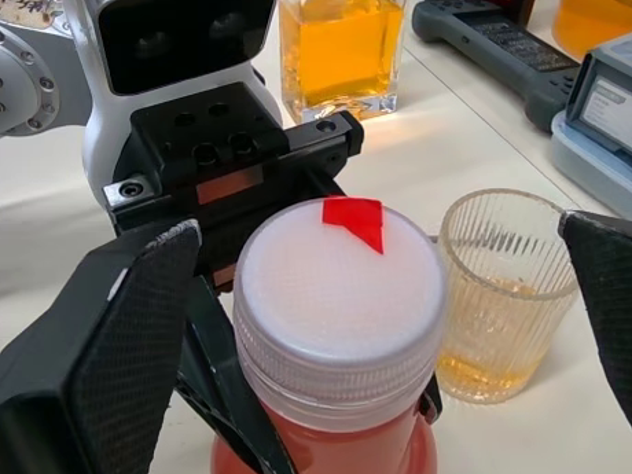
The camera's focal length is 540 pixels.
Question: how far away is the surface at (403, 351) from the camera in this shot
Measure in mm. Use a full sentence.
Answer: The surface at (403, 351) lies at roughly 87 mm from the camera.

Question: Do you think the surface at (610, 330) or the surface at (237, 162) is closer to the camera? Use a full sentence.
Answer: In this photo, of the surface at (610, 330) and the surface at (237, 162), the one closer to the camera is the surface at (610, 330).

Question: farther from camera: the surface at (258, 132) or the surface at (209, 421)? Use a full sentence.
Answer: Comparing the surface at (209, 421) and the surface at (258, 132), the more distant object is the surface at (258, 132).

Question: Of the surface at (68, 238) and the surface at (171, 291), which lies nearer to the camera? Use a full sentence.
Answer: Of the surface at (68, 238) and the surface at (171, 291), the lower depth value goes to the surface at (171, 291).

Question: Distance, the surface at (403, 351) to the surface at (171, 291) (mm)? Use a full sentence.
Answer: Between the surface at (403, 351) and the surface at (171, 291), the distance is 39 mm.

